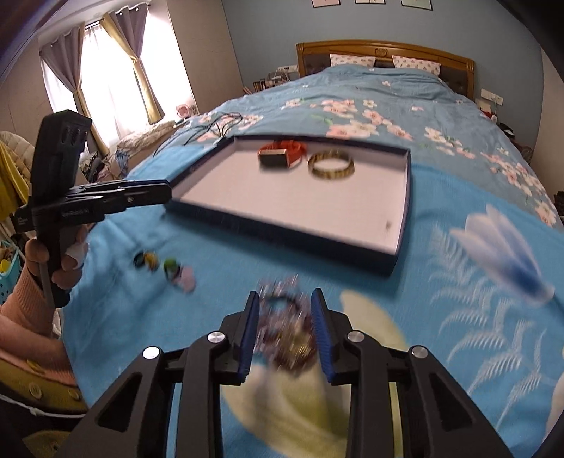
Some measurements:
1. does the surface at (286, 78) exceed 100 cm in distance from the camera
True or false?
True
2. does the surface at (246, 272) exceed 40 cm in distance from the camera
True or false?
False
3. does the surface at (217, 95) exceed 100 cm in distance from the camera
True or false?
True
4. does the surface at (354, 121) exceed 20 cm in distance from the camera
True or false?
True
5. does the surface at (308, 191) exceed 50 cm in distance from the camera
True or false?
False
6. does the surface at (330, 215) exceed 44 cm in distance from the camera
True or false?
False
